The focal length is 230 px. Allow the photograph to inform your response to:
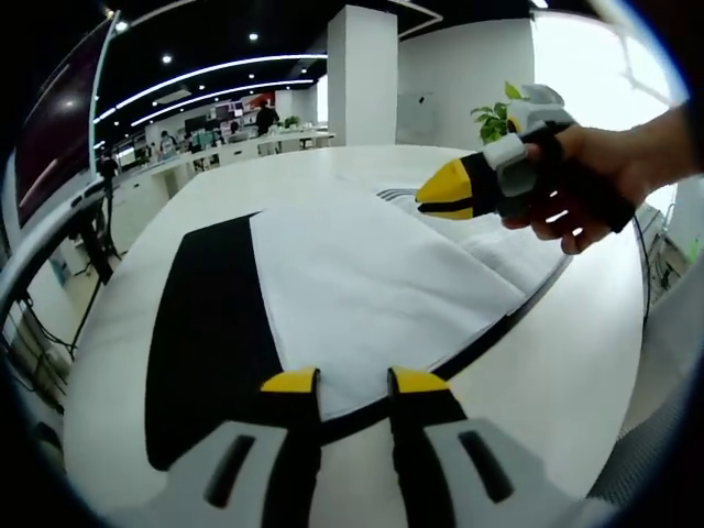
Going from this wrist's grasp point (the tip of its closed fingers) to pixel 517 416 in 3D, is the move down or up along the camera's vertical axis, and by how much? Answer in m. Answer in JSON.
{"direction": "down", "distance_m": 0.031}

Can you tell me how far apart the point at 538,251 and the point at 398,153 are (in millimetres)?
715

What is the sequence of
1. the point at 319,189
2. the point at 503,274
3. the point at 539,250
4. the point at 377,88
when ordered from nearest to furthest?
the point at 503,274 < the point at 539,250 < the point at 319,189 < the point at 377,88

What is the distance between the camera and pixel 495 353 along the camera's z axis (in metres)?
0.128

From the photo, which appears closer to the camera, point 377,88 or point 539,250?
point 539,250

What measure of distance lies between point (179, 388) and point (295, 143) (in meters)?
4.974

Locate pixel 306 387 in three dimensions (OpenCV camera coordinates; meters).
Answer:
(-0.021, 0.054, 0.089)

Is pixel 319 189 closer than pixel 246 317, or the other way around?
pixel 246 317

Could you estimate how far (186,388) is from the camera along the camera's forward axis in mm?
104

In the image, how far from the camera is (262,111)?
337.2cm

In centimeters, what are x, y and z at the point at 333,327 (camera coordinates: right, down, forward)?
(-1.4, 4.2, 15.2)

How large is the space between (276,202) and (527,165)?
1.145 feet

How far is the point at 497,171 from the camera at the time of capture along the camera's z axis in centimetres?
13.5

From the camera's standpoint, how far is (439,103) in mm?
2441

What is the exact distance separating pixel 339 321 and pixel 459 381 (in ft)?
0.291

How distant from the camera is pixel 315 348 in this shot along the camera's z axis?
0.452ft

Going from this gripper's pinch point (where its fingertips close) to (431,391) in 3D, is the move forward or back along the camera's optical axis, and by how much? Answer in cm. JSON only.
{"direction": "back", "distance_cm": 3.1}

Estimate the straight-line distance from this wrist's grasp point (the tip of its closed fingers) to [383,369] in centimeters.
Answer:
1.6

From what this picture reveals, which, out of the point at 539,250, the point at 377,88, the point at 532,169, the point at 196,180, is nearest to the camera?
the point at 532,169

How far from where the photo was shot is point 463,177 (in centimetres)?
15.1

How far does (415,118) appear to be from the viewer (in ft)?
9.511

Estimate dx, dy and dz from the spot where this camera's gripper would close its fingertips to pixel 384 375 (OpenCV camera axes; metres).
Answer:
(0.014, 0.005, 0.005)

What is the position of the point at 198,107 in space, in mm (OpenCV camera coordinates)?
(-4270, -4293, 4139)

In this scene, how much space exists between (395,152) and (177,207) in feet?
2.489

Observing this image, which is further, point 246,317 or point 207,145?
point 207,145

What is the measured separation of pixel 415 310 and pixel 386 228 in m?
0.123

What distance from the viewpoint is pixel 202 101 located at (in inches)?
161.36
